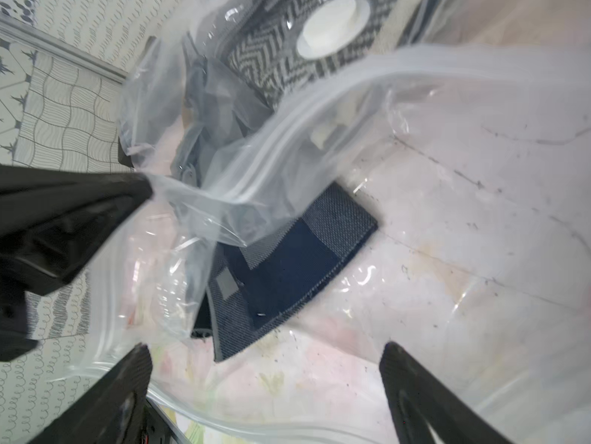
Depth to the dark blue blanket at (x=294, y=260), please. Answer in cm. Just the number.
23.8

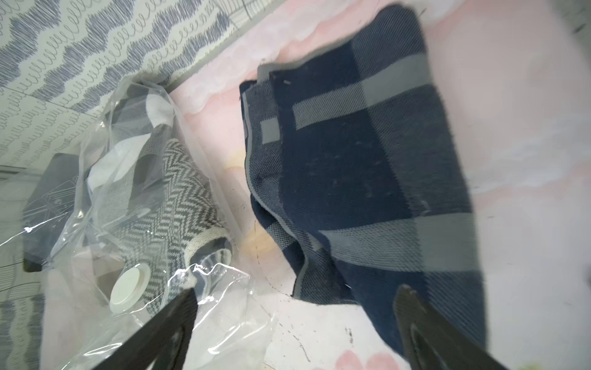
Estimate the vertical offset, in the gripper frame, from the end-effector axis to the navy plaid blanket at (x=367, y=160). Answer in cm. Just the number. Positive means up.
1.8

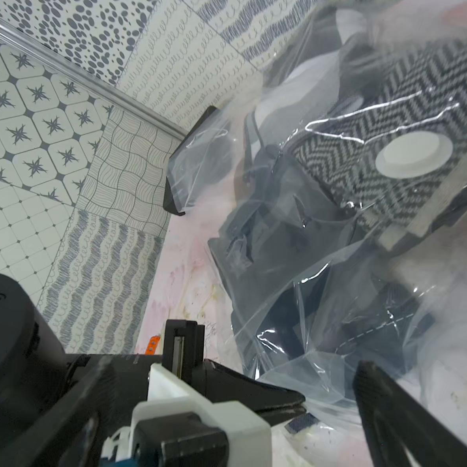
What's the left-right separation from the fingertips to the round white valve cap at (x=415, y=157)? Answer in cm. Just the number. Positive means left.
-16.0

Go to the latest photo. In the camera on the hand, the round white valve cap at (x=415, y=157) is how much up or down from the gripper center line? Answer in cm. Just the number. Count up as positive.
3.3

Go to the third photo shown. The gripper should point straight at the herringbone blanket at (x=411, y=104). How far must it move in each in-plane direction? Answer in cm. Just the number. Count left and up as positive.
-16.8, 7.2

